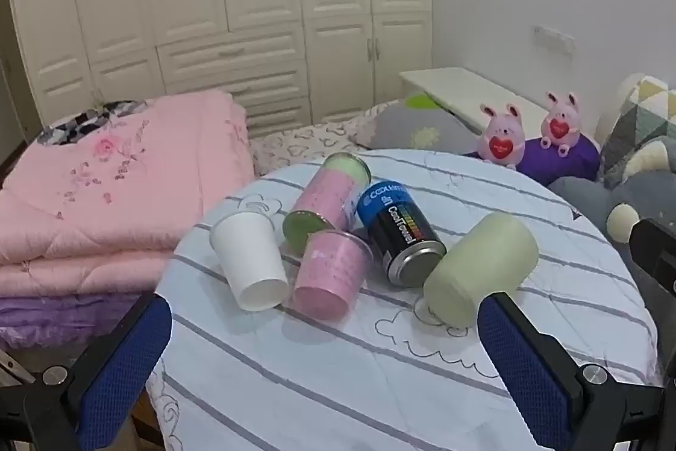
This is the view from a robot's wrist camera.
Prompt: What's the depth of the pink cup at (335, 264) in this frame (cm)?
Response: ~33.2 centimeters.

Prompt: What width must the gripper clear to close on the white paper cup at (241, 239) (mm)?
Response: ~58 millimeters.

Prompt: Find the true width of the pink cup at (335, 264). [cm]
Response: ~5.9 centimeters.

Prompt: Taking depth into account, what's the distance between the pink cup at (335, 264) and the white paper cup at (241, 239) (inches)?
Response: ~3.8 inches.

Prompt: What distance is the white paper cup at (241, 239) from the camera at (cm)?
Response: ~35.6 centimeters.

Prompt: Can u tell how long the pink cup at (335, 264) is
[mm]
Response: ~85 millimeters.

